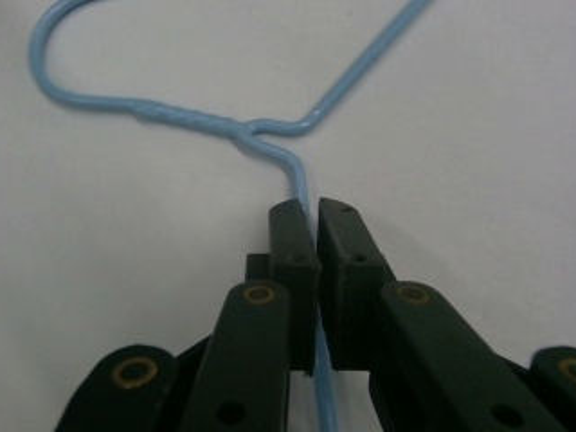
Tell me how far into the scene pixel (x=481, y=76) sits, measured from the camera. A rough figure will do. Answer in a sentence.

Looking through the camera, pixel (x=481, y=76) is about 0.13 m away.

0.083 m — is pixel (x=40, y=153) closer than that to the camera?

No

